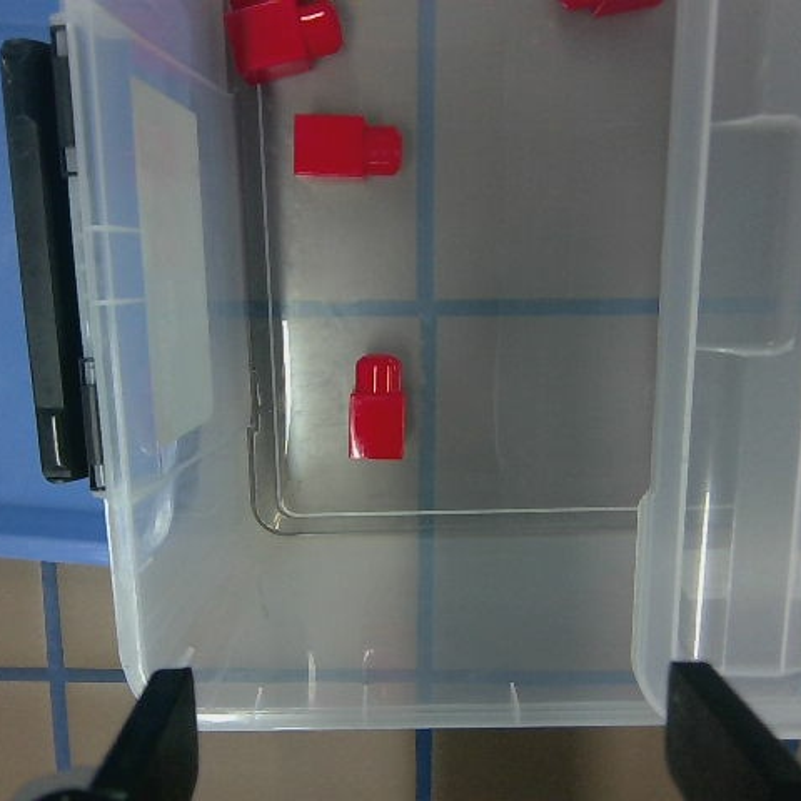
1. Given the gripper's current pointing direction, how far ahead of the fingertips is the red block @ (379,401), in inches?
10.8 inches
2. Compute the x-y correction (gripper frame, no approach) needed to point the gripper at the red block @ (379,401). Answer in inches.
0.3 inches left and 1.1 inches up
